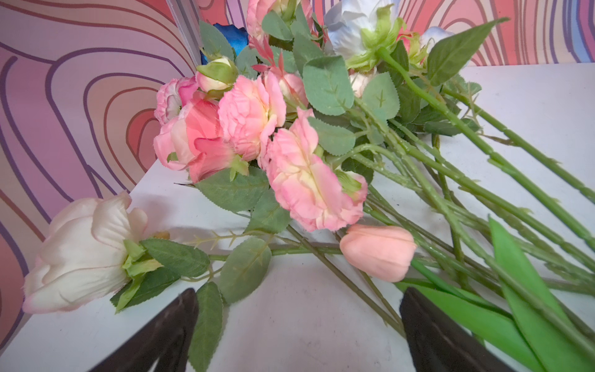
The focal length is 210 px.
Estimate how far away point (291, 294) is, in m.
0.158
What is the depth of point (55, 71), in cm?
21.4
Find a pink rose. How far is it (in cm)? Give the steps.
Location: (304, 182)
Endpoints: (276, 132), (347, 224)
Span in pixels = √((347 − 276)² + (224 − 132)²) = 116 px
True span ≈ 6.8 cm
Depth = focal length × true span / span in pixels = 210 × 6.8 / 116 = 12.3 cm
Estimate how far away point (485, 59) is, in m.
0.349
